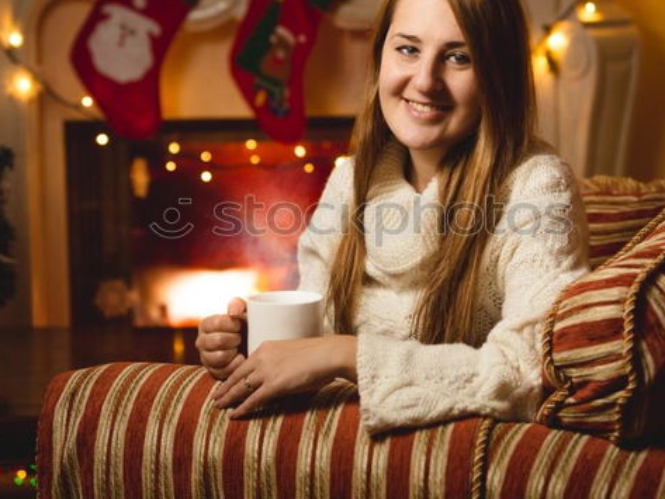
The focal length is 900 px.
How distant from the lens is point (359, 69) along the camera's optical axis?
316 cm

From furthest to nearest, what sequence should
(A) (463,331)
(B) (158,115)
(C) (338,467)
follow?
(B) (158,115)
(A) (463,331)
(C) (338,467)

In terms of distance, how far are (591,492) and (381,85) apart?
75 centimetres

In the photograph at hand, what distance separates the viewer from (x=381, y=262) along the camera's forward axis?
1.45 metres

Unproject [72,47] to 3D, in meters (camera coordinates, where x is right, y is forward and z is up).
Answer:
(-0.83, 2.91, 0.65)

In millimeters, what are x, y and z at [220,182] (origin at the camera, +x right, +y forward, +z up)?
(-403, 3257, 243)

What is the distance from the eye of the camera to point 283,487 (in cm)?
104

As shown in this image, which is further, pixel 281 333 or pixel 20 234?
pixel 20 234

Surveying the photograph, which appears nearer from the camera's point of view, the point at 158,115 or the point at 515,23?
the point at 515,23

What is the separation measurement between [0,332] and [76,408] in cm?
159

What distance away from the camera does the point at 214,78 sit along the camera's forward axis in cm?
317

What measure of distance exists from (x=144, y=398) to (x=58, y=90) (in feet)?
7.46

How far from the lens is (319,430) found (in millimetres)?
1058

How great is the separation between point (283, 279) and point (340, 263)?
1.76 metres

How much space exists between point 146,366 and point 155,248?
2162 millimetres

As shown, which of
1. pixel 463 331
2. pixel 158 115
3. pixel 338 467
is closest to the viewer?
pixel 338 467

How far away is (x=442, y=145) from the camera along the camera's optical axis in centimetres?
144

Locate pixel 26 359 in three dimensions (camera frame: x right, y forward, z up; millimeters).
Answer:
(-755, 2266, -270)

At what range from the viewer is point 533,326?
115cm

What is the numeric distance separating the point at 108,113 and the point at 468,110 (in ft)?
5.90

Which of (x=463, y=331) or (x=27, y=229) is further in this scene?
(x=27, y=229)

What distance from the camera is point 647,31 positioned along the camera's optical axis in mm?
3133

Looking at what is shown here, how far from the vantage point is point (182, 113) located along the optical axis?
10.5ft
